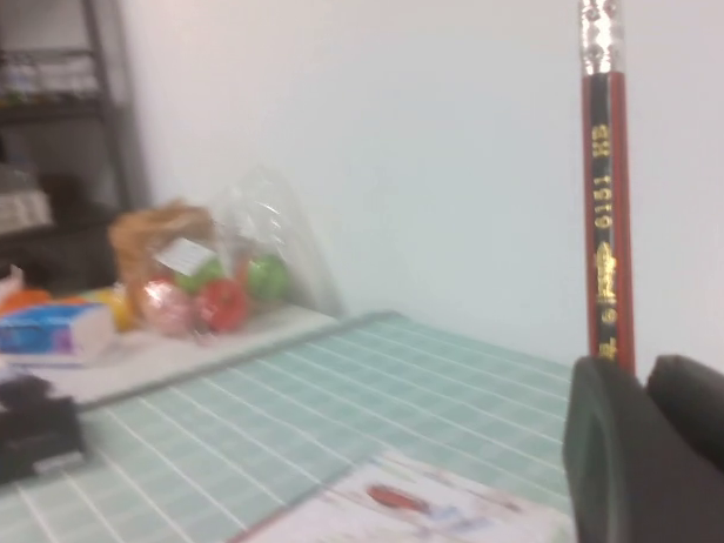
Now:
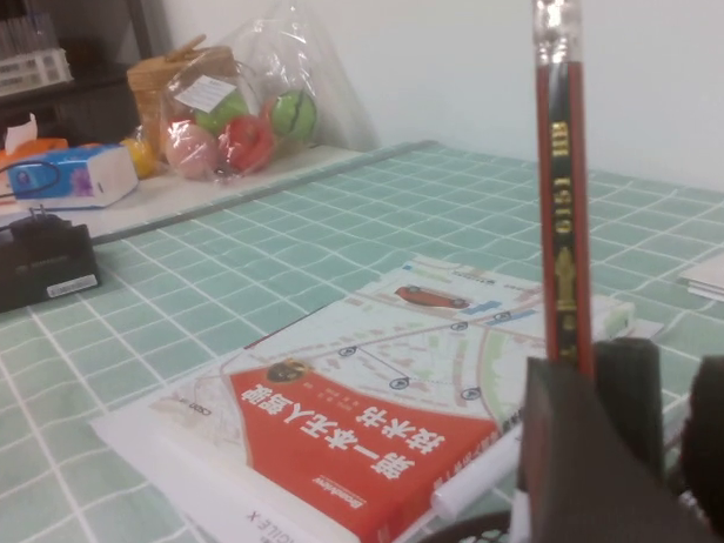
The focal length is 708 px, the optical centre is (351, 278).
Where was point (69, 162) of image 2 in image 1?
[53, 323]
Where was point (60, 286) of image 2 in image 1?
[46, 461]
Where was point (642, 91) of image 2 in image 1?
[578, 295]
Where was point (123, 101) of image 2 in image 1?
[98, 241]
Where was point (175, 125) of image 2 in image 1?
[154, 284]
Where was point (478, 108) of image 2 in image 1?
[437, 291]
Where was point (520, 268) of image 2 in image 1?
[477, 468]
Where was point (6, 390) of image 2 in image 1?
out of view
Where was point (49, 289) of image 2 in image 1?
[35, 465]
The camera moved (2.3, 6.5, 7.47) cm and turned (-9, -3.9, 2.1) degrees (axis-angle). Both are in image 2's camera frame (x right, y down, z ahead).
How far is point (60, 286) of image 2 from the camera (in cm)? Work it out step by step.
Match in image 1: (46, 461)
Lens distortion: small
Without the rotation = (46, 461) rotated by (9, 3.9, -2.1) degrees = (114, 352)
Parallax in y = 352 - 286 = 66 px
Pixels from centre = 352 - 278 = 74 px
Depth = (focal length * move down - pixels from centre * move ahead) / parallax = (708 * 6.5 - 74 * 7.47) / 66 = (4602 - 552.78) / 66 = 4049.22 / 66 = 61.4 cm
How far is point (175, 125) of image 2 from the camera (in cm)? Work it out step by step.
Match in image 1: (154, 284)
Lens distortion: small
Without the rotation = (154, 284) rotated by (9, 3.9, -2.1) degrees = (202, 179)
Parallax in y = 179 - 125 = 54 px
Pixels from centre = 179 - 278 = -99 px
Depth = (focal length * move down - pixels from centre * move ahead) / parallax = (708 * 6.5 - (-99) * 7.47) / 54 = (4602 - (-739.53)) / 54 = 5341.53 / 54 = 98.9 cm
